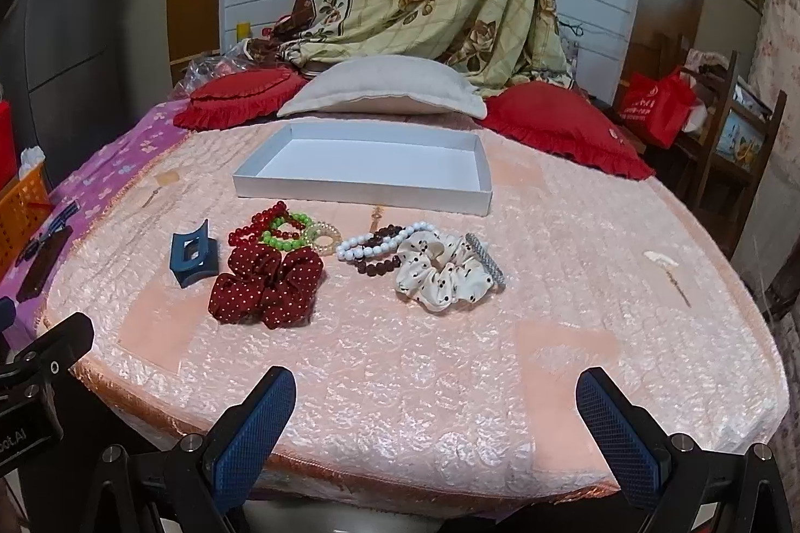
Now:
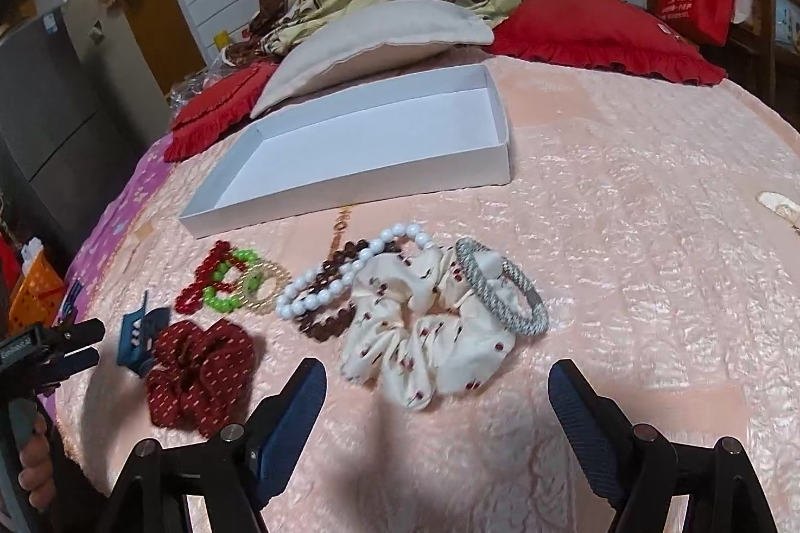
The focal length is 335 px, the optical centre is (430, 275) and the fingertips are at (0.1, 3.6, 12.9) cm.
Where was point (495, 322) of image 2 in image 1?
[487, 270]
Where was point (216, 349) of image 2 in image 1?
[300, 263]
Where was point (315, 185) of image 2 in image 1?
[357, 184]
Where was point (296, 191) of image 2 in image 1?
[342, 184]
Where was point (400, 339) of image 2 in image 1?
[435, 272]
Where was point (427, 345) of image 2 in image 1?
[452, 275]
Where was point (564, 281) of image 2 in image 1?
[514, 269]
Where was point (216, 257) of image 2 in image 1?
[275, 211]
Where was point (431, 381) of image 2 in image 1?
[453, 292]
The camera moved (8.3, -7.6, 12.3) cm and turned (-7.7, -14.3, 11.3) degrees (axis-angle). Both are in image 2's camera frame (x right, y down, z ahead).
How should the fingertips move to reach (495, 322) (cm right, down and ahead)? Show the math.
Match in image 1: (487, 270)
Lens distortion: small
Corrected for the turn = (487, 270) rotated by (7.7, 14.3, -11.3) degrees = (573, 202)
Shift in y = 202 - 322 = -120 px
Pixels from centre = 202 - 275 = -73 px
Depth = (focal length × move down - pixels from centre × move ahead) / shift = (335 × (-7.6) - (-73) × 12.3) / (-120) = (-2546 - (-897.9)) / (-120) = -1648.1 / (-120) = 13.7 cm
Right of the camera = (x - centre x) × depth / focal length = (495 - 430) × 13.7 / 335 = 2.7 cm
Down from the camera = (y - centre y) × depth / focal length = (322 - 275) × 13.7 / 335 = 1.9 cm
Offset = (right, down, depth) - fingertips = (2.7, 1.9, 13.7) - (0.1, 3.6, 12.9) = (2.6, -1.7, 0.8) cm
Between the fingers? maybe
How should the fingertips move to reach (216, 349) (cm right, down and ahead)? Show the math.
Match in image 1: (300, 263)
Lens distortion: too large to triangulate
Estimated depth ≈ 17.0 cm
Right of the camera ≈ -13.0 cm
Down from the camera ≈ 4.5 cm
Offset = (right, down, depth) - fingertips = (-13.0, 4.5, 17.0) - (0.1, 3.6, 12.9) = (-13.1, 0.9, 4.1) cm
Between the fingers? no
